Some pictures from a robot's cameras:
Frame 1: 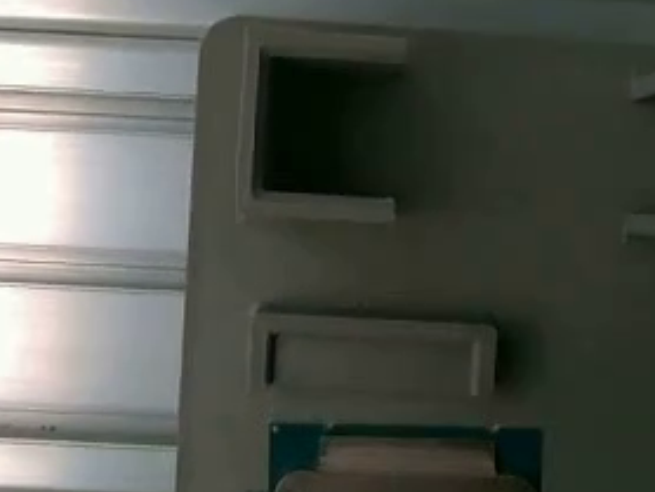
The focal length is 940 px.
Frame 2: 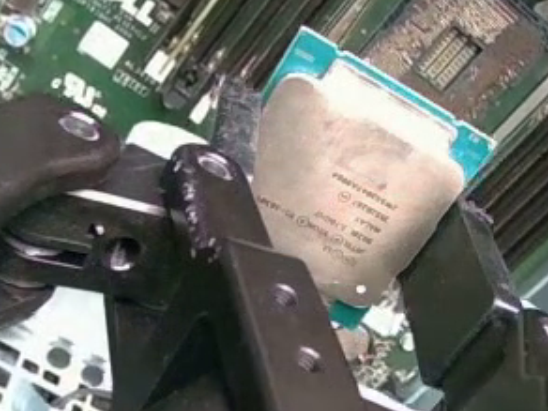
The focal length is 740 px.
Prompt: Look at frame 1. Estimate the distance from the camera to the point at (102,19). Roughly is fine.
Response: The depth is 23 centimetres.

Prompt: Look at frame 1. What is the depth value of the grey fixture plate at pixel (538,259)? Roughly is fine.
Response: Roughly 23 centimetres.

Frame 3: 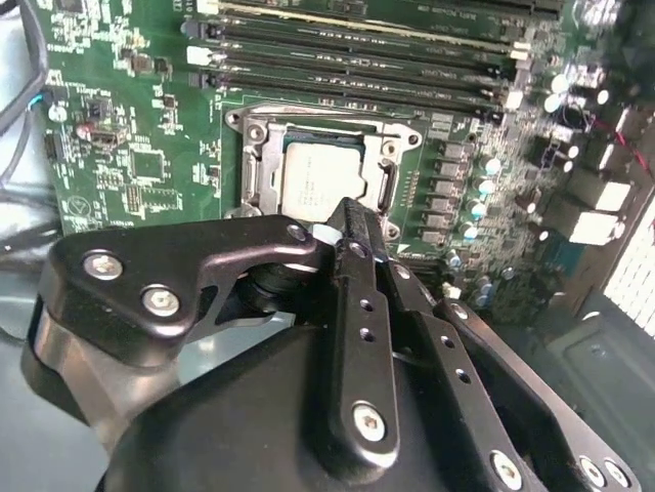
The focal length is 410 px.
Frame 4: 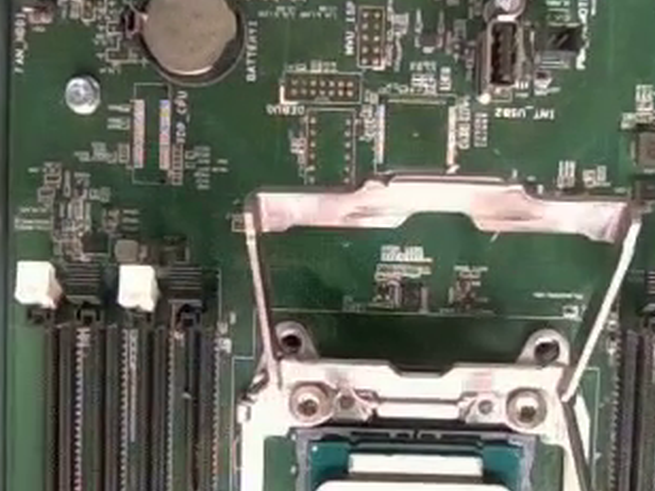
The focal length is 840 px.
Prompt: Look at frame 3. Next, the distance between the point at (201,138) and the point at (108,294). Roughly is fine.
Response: The distance is about 16 centimetres.

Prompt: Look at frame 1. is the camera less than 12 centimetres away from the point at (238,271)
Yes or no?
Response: No

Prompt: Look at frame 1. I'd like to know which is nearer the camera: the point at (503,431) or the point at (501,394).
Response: I'd say the point at (503,431).

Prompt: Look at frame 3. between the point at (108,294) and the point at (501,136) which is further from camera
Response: The point at (501,136) is farther.

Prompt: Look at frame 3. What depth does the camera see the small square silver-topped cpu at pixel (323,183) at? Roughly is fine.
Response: It's 22 centimetres away.

